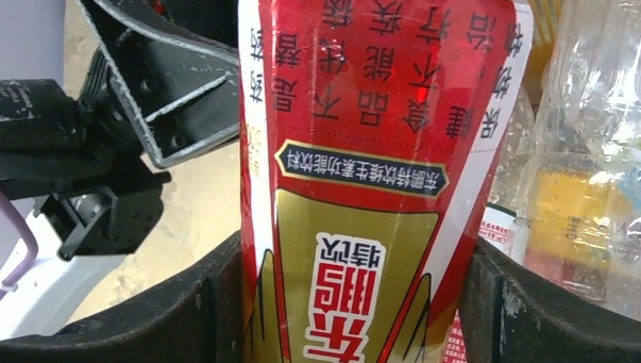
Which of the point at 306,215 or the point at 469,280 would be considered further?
the point at 469,280

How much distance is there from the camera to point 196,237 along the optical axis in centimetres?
72.3

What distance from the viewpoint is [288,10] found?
0.267ft

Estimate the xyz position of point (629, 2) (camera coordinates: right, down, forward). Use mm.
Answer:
(118, -69, 165)

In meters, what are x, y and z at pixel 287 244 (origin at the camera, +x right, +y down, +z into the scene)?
(-0.007, 0.013, 0.097)

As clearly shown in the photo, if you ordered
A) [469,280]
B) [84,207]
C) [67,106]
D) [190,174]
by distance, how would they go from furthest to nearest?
[190,174] → [84,207] → [67,106] → [469,280]

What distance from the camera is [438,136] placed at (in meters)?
0.087

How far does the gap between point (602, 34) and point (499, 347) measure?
14.1 centimetres

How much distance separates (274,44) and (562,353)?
0.070 meters

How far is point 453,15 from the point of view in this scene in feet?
0.260

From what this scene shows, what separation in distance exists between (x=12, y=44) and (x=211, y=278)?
98.3 centimetres

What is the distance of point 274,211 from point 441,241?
0.036m

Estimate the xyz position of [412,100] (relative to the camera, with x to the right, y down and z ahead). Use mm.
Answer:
(17, -15, 84)

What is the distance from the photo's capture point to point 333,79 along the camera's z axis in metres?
0.084

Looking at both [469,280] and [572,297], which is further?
[469,280]

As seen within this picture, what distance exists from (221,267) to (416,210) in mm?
48

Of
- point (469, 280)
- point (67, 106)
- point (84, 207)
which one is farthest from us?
point (84, 207)

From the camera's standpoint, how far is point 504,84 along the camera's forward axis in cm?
8.6

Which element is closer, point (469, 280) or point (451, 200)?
point (451, 200)

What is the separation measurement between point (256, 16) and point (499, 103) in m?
0.049

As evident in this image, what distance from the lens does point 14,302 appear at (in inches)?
14.35

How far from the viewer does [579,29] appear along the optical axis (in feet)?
0.576

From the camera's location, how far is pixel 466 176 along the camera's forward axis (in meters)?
0.092
